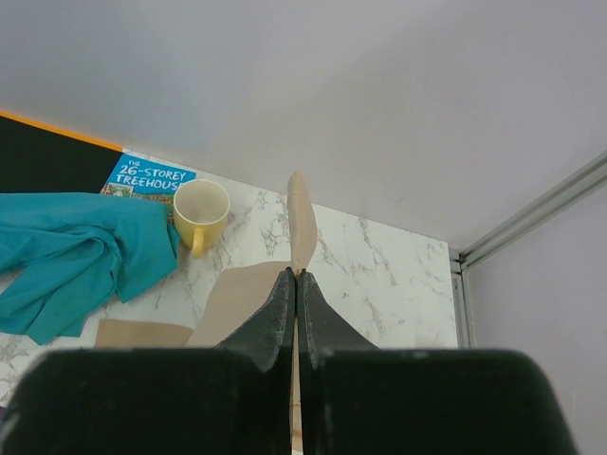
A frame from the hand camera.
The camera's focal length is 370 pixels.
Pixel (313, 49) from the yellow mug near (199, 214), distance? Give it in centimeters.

29.2 cm

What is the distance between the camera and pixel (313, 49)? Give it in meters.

0.470 m

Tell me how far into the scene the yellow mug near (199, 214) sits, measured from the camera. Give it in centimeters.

58.1 cm

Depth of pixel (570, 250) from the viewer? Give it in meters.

0.571 m

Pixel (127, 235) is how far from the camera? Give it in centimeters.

52.0 cm

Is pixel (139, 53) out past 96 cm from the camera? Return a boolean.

False

